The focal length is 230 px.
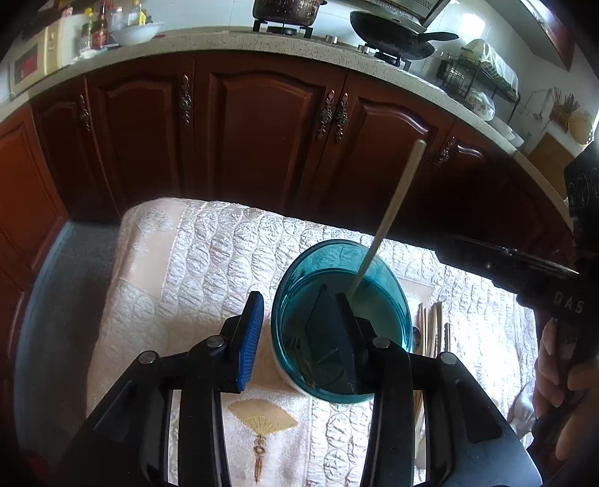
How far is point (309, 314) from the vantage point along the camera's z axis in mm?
207

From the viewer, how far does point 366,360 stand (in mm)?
73

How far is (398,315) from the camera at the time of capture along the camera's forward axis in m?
0.185

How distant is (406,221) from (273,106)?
706 millimetres

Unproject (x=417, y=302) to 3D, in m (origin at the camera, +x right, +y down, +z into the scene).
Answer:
(0.187, 0.088, 0.316)

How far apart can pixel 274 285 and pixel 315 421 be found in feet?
0.580

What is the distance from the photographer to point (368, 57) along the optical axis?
422mm

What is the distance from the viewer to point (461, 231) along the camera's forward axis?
950mm

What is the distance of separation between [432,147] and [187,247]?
0.777 m

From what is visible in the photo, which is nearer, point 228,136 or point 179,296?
point 179,296

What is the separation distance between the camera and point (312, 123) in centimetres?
59.1

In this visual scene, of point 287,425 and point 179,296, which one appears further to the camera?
point 179,296

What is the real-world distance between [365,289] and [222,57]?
1.988 ft

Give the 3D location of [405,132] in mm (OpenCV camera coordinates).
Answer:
(340, -353, 603)

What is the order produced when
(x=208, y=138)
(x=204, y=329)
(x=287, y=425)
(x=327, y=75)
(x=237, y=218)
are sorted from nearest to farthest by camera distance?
(x=287, y=425)
(x=204, y=329)
(x=237, y=218)
(x=327, y=75)
(x=208, y=138)

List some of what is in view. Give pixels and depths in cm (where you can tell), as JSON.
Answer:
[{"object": "teal see-through cup", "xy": [374, 300]}, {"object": "white quilted cloth", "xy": [195, 270], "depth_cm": 26.7}, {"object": "pale chopstick", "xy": [393, 214]}, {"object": "spoon", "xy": [416, 335]}, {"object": "small fork", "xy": [300, 356]}]

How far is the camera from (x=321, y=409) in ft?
0.704

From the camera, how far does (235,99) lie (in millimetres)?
516
